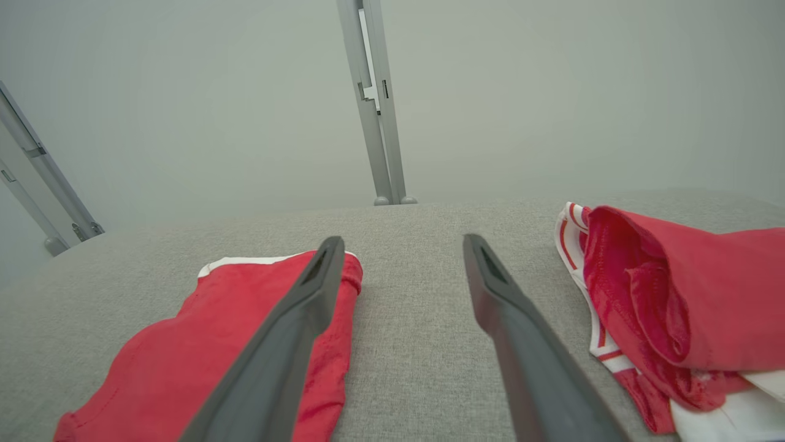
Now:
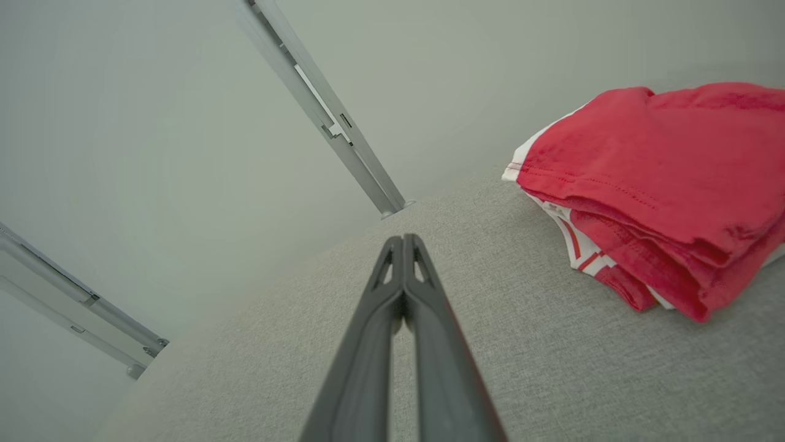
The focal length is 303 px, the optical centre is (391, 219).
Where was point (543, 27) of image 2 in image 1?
[614, 91]
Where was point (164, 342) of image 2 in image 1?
[98, 229]
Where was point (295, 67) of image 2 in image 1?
[359, 12]
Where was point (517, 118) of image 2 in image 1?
[547, 165]
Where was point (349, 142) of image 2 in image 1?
[378, 111]
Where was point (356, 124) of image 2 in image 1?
[393, 95]
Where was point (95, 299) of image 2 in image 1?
[41, 153]
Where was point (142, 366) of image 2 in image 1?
[64, 243]
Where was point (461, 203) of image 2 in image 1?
[478, 227]
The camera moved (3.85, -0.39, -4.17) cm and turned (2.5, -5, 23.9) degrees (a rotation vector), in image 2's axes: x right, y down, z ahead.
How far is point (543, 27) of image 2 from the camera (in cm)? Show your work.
In image 1: (614, 91)
Lens distortion: small
With the camera's turn undone = (614, 91) rotated by (-2.5, 5, -23.9) degrees = (577, 12)
Shift in x = 577 − 543 = 34 px
Pixels from centre = 577 − 391 = 186 px
Depth = (focal length × move right − pixels from centre × move ahead) ÷ shift = (303 × 3.85 − 186 × (-4.17)) ÷ 34 = (1166.55 − (-775.62)) ÷ 34 = 1942.17 ÷ 34 = 57.1 cm
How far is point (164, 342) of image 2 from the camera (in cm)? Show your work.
In image 1: (98, 229)
Lens distortion: too large to triangulate
Depth by eye ≈ 111.1 cm
